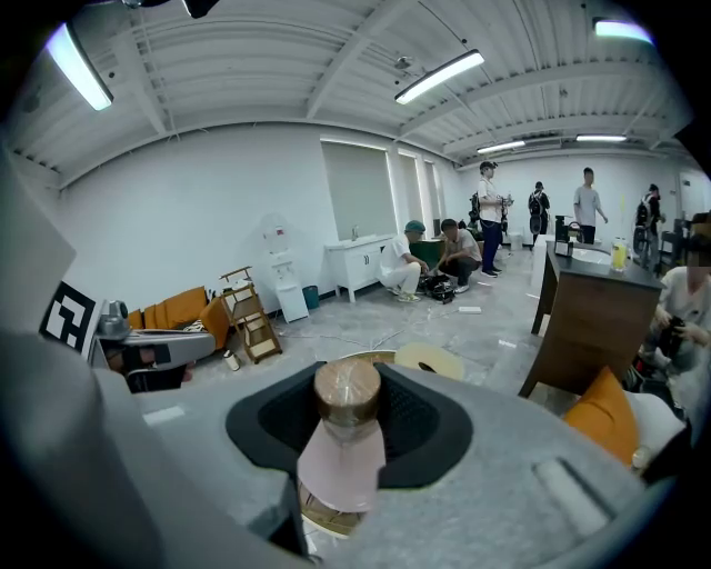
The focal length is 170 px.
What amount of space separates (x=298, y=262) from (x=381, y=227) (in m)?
1.662

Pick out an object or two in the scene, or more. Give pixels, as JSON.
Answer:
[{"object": "small pale pink container", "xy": [339, 461]}, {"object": "round brown lid", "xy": [347, 390]}]

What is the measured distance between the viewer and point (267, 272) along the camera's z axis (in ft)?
6.571

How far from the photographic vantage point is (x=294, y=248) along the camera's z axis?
2.155 metres

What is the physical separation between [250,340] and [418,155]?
4694 millimetres

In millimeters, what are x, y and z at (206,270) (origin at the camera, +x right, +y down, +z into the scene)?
(-1719, -120, 1595)

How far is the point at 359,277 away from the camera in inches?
87.10

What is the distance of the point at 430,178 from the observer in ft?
11.768

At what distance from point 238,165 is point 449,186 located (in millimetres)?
4860

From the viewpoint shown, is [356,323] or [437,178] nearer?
[356,323]

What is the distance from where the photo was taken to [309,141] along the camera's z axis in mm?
1985

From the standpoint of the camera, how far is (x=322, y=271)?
7.946 ft

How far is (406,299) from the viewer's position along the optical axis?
1.969 m

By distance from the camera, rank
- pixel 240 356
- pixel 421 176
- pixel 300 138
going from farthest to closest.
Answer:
1. pixel 421 176
2. pixel 300 138
3. pixel 240 356

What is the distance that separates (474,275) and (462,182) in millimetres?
3611

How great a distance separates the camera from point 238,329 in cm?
115.1

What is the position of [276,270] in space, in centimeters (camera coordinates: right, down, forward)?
(-85.4, -11.4, 176.9)

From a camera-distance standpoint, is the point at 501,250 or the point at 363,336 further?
the point at 501,250
